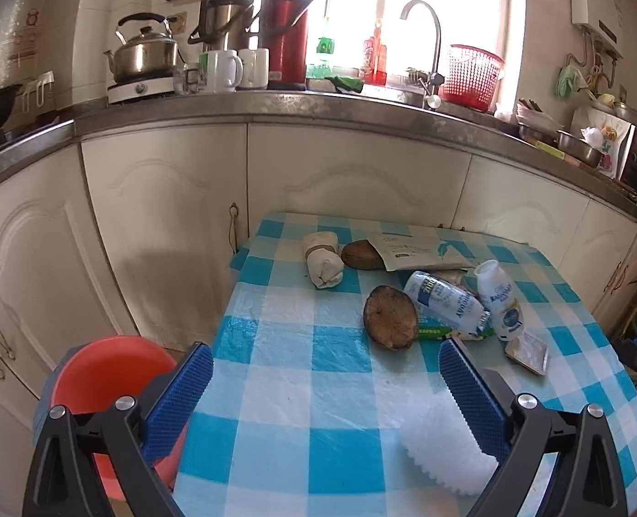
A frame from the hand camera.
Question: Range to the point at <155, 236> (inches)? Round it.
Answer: Approximately 22 in.

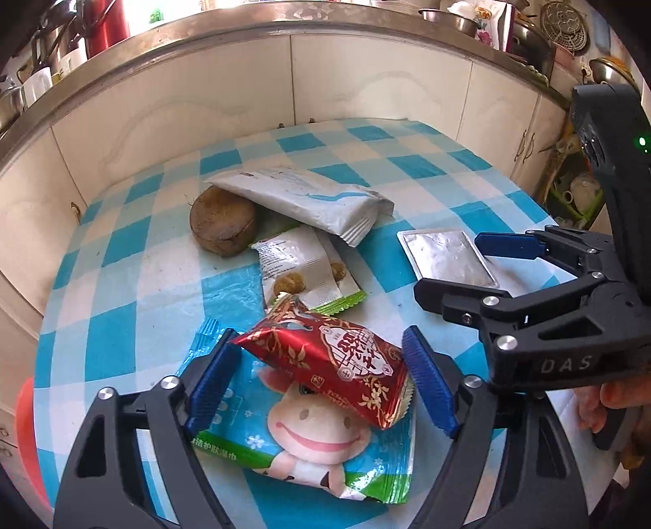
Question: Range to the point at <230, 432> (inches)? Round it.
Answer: Approximately 3 in.

